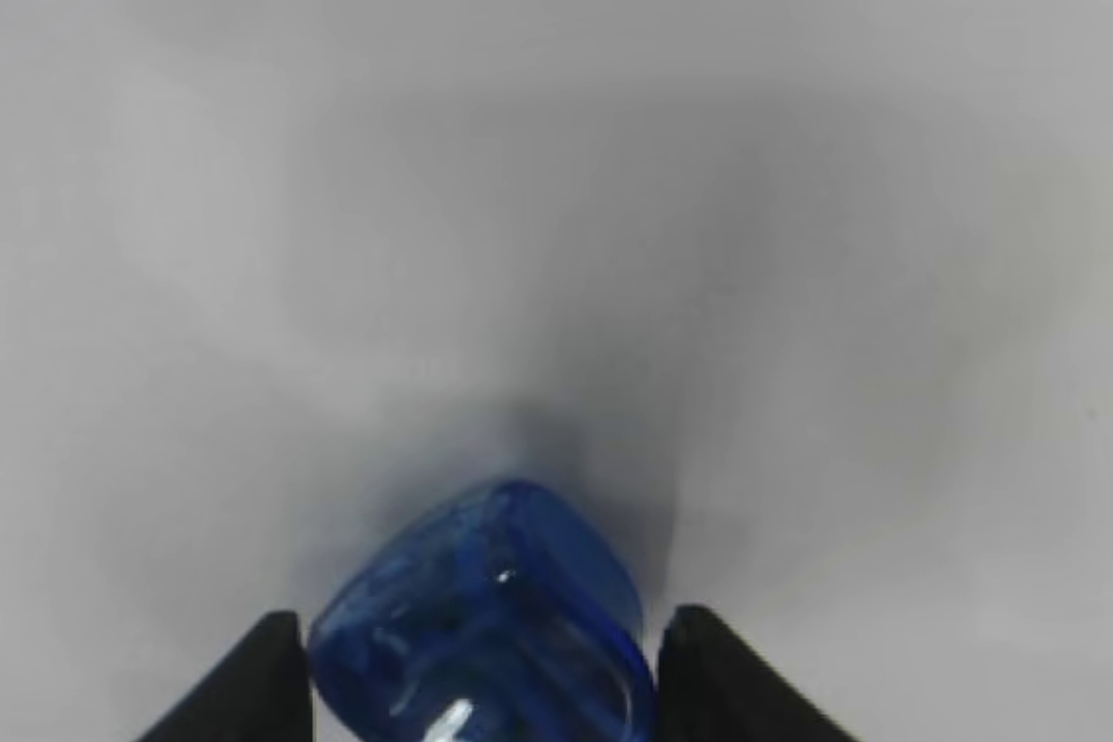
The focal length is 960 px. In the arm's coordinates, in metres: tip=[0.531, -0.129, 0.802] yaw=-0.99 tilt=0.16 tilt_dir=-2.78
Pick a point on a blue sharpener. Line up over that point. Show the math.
Blue sharpener: at (484, 672)
Spot straight below the gripper: (478, 637)
Offset right in the image ≈ 0.001 m
Offset up in the image ≈ 0.000 m
Image right, in the arm's axes = (cos(yaw), sin(yaw)) = (cos(-0.99), sin(-0.99)) = (0.549, -0.836)
Image up, in the arm's axes = (-sin(yaw), cos(yaw)) = (0.836, 0.549)
Move = offset right · image right + offset up · image up = 0.001 · (0.549, -0.836) + 0.000 · (0.836, 0.549) = (0.001, -0.001) m
New position = tip + move = (0.531, -0.129) + (0.001, -0.001) = (0.532, -0.130) m
Distance to move = √(0.001² + (-0.001)²) = 0.001 m
Lined up to begin with (within 0.02 m)? 0.001 < 0.02, so yes
